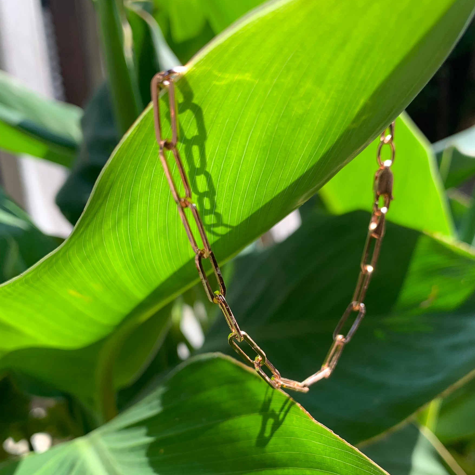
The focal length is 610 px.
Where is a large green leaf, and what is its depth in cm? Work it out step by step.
Location: (409, 183)
Endpoints: (334, 176), (444, 190)
Apparent size = √((444 - 334)² + (190 - 176)²) = 111 px
True size ≈ 3.3 cm
Distance from the camera = focal length × true size / apparent size = 610 × 3.3 / 111 = 18.1 cm
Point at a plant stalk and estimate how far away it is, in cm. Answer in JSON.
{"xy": [117, 55], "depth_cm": 17.7}
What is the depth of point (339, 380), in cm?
16.1
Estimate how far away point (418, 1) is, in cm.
8.8
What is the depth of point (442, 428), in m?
0.203
